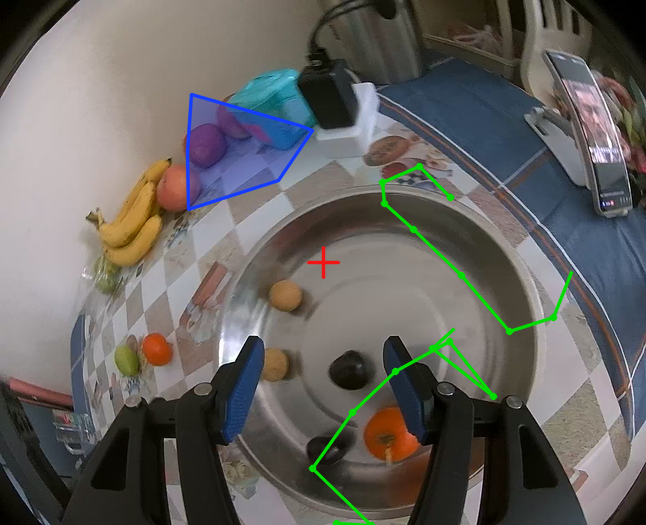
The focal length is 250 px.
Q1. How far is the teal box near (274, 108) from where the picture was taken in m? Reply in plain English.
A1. The teal box near (274, 108) sits about 0.223 m away.

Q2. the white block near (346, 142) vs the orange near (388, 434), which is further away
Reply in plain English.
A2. The more distant is the white block.

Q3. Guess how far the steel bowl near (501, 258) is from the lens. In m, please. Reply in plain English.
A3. Its depth is about 0.125 m.

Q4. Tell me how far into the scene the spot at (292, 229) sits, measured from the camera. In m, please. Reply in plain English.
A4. Roughly 0.194 m.

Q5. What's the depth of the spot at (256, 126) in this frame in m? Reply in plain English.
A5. 0.246 m from the camera.

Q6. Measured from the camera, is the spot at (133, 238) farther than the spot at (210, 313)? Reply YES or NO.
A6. YES

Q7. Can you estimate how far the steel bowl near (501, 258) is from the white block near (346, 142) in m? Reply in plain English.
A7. About 0.177 m.

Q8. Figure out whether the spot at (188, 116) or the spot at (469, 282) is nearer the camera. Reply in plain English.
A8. The spot at (469, 282) is nearer.

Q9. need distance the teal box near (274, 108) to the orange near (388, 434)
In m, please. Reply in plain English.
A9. About 0.309 m.

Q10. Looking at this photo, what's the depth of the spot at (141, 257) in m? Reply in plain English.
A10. It's 0.345 m away.

